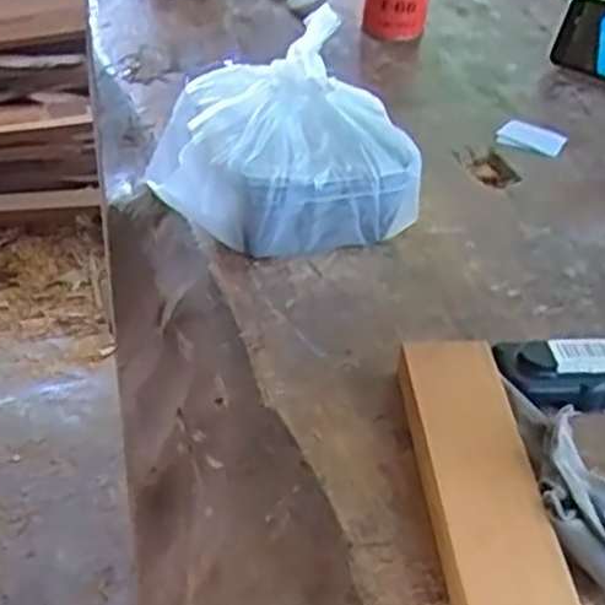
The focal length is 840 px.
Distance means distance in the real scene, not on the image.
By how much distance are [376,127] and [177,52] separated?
36.2 cm

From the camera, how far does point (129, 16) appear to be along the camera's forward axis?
0.937 m

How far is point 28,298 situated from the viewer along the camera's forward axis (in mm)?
1681

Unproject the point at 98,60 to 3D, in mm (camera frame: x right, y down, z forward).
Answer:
(-207, -242, 865)

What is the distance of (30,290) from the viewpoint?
5.569ft

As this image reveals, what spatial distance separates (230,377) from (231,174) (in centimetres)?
13.7

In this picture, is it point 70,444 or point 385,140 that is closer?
point 385,140

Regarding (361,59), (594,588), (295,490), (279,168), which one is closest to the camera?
(594,588)

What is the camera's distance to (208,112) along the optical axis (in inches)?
23.64

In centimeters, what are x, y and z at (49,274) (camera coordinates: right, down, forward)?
(-52.5, -5.9, 172.2)

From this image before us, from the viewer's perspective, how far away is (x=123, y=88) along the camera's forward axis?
2.716ft

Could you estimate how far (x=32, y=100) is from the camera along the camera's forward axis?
5.965 feet

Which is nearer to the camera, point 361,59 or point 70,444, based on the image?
point 361,59

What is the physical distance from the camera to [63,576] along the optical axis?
1.179 meters

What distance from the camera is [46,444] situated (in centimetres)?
135.9

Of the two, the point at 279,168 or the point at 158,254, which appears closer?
the point at 279,168

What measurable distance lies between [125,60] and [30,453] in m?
0.735

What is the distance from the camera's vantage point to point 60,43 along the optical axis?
1.773 metres

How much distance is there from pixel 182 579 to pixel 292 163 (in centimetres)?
28.9

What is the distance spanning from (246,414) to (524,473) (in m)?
0.177

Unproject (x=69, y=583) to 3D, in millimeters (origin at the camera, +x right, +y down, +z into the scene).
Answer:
(-340, 409, 1171)

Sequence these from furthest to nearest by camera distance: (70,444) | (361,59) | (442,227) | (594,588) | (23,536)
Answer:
(70,444) > (23,536) > (361,59) > (442,227) > (594,588)

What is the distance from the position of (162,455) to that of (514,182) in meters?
0.377
